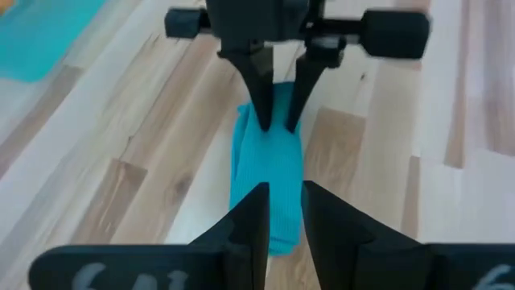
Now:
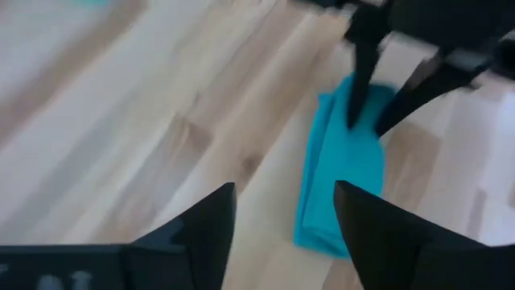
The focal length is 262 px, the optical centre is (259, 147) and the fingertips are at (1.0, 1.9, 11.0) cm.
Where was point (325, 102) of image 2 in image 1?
[242, 113]
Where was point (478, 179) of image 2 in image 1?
[409, 147]
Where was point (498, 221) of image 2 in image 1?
[436, 184]
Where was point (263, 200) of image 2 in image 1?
[197, 216]
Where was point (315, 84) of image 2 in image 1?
[235, 100]
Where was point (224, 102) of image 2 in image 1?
[154, 137]
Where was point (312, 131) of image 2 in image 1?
[233, 143]
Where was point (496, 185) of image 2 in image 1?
[428, 149]
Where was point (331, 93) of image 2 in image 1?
[246, 103]
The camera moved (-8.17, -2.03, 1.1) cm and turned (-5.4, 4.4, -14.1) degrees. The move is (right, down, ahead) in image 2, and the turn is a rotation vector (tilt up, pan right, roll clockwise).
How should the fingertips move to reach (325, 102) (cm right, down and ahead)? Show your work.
In image 1: (242, 113)
Lens distortion: small
Without the rotation = (242, 113) rotated by (5.4, -4.4, 14.1) degrees = (233, 82)
Parallax in x = 233 − 325 = -92 px
Pixels from centre = 233 − 259 = -26 px
Depth = (focal length × move right − pixels from centre × move ahead) ÷ parallax = (262 × (-8.17) − (-26) × 1.1) ÷ (-92) = (-2140.54 − (-28.6)) ÷ (-92) = -2111.94 ÷ (-92) = 23.0 cm
Right of the camera = (x − centre x) × depth ÷ focal length = (325 − 259) × 23.0 ÷ 262 = 5.8 cm
Down from the camera = (y − centre y) × depth ÷ focal length = (102 − 147) × 23.0 ÷ 262 = -4.0 cm
From the fingertips = (right, down, depth) − fingertips = (5.8, -4.0, 23.0) − (1.0, 1.9, 11.0) = (4.8, -5.9, 12.0) cm
If I closed now, would that point be between the fingertips? no
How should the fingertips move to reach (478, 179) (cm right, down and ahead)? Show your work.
In image 1: (409, 147)
Lens distortion: small
Without the rotation = (409, 147) rotated by (5.4, -4.4, 14.1) degrees = (382, 156)
Parallax in x = 382 − 478 = -96 px
Pixels from centre = 382 − 259 = 123 px
Depth = (focal length × move right − pixels from centre × move ahead) ÷ parallax = (262 × (-8.17) − 123 × 1.1) ÷ (-96) = (-2140.54 − 135.3) ÷ (-96) = -2275.84 ÷ (-96) = 23.7 cm
Right of the camera ≈ 20.1 cm
Down from the camera ≈ 2.9 cm
From the fingertips = (right, down, depth) − fingertips = (20.1, 2.9, 23.7) − (1.0, 1.9, 11.0) = (19.1, 1.0, 12.7) cm
If I closed now, would that point be between the fingertips? no
